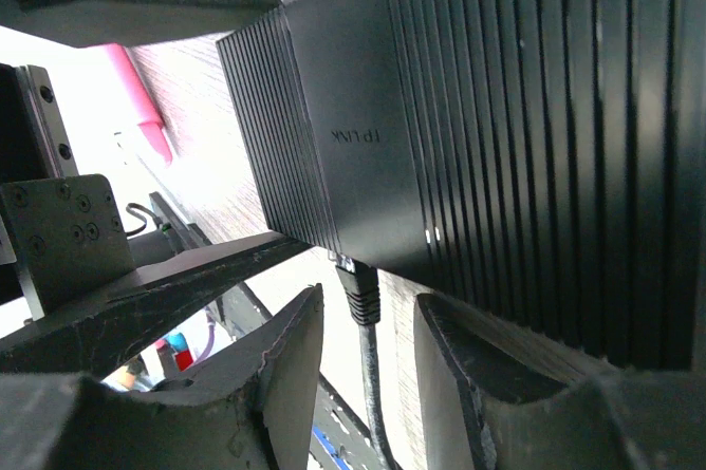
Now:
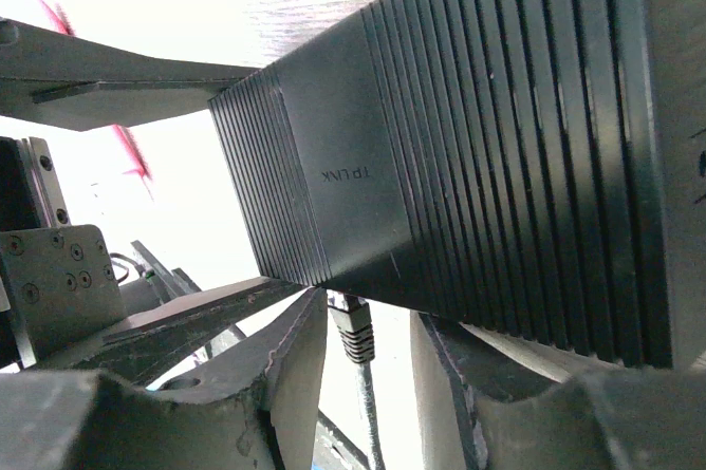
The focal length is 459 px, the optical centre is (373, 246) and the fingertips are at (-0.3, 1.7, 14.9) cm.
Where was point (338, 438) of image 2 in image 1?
[338, 403]
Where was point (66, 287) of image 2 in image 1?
[73, 239]
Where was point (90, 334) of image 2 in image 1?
[98, 286]
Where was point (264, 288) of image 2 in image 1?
[271, 247]
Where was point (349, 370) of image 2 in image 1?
[354, 331]
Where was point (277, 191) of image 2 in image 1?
[285, 145]
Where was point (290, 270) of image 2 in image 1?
[297, 229]
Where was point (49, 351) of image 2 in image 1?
[56, 303]
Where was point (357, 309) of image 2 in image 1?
[364, 272]
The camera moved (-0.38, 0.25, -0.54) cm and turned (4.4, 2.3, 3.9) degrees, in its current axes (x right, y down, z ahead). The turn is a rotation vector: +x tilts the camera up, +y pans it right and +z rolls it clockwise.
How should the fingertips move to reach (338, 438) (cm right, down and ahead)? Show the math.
In image 1: (338, 403)
Lens distortion: small
Corrected for the turn = (338, 403) rotated by (-4.4, -2.3, -3.9) degrees = (330, 447)
Shift in y = 447 - 438 = 9 px, too small to triangulate
Depth by eye: about 25.8 cm
Right of the camera = (x - centre x) * depth / focal length = (338 - 373) * 25.8 / 459 = -2.0 cm
Down from the camera = (y - centre y) * depth / focal length = (438 - 246) * 25.8 / 459 = 10.8 cm
From the fingertips = (right, down, depth) - fingertips = (-2.0, 10.8, 25.8) - (-0.3, 1.7, 14.9) = (-1.7, 9.1, 10.9) cm
Between the fingers? no
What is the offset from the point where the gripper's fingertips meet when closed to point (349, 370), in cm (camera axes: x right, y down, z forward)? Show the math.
In image 1: (354, 331)
Lens distortion: small
Corrected for the turn = (354, 331) rotated by (-4.4, -2.3, -3.9) degrees = (342, 370)
Shift in x = 342 - 349 = -7 px, too small to triangulate
Depth by eye: about 21.3 cm
Right of the camera = (x - centre x) * depth / focal length = (349 - 373) * 21.3 / 459 = -1.1 cm
Down from the camera = (y - centre y) * depth / focal length = (370 - 246) * 21.3 / 459 = 5.8 cm
From the fingertips = (right, down, depth) - fingertips = (-1.1, 5.8, 21.3) - (-0.3, 1.7, 14.9) = (-0.8, 4.1, 6.4) cm
Between the fingers? no
